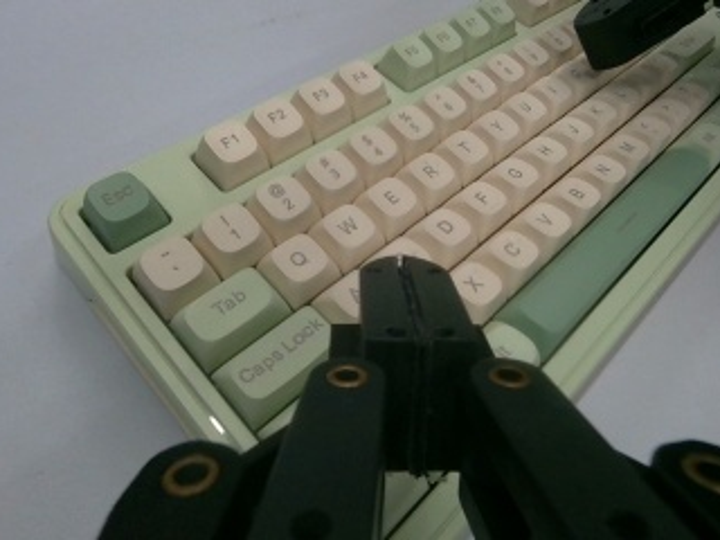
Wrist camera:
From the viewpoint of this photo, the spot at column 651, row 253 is 16.4 cm away.
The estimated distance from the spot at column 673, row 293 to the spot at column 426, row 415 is 15.2 cm.
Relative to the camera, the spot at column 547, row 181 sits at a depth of 17.5 cm.
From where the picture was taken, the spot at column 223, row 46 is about 24.9 cm away.
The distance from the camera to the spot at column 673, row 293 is 18.4 cm.
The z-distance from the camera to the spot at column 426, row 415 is 7.6 cm.
